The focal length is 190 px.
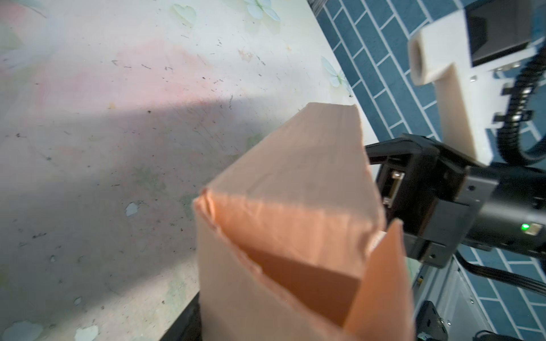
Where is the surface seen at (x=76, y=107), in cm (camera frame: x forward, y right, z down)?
(18.8, -18.5, -7.3)

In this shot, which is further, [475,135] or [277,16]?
[277,16]

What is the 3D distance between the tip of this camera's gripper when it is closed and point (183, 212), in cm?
14.6

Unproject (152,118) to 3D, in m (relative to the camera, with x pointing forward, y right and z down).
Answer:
(0.221, -0.131, -0.073)

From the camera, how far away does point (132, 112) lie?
212mm

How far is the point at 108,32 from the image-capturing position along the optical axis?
227 mm

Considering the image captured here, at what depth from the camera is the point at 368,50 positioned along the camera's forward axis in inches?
20.85

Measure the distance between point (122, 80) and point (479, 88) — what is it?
0.314 metres

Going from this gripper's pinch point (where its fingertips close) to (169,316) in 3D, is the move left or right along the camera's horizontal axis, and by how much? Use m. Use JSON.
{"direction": "left", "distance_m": 0.087}

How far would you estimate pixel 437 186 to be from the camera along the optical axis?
126mm

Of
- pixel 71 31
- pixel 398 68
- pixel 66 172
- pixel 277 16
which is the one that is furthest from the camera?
pixel 398 68

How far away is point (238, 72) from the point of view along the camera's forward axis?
314 millimetres

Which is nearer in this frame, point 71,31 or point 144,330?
point 144,330

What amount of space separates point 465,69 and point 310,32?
486mm

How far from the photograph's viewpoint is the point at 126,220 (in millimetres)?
180

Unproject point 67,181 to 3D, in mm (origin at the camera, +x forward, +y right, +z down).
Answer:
(168, -173, -5)

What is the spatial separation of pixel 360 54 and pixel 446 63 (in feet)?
1.759

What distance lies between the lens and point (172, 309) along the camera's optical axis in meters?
0.177

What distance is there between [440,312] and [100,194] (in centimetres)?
61.7

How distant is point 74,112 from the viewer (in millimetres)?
185

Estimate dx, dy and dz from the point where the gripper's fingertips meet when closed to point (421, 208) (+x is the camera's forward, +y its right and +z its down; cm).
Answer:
(3.4, 10.5, -3.7)

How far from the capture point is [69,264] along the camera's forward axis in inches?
6.02

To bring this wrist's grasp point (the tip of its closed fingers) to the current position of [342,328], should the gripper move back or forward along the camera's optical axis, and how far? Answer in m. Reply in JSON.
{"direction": "back", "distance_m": 0.036}

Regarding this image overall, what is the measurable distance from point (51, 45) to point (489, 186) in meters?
0.373

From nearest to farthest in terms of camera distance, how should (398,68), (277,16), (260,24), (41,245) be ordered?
(41,245)
(260,24)
(277,16)
(398,68)

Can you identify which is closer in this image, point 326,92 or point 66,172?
point 66,172

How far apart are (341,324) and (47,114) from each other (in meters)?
0.271
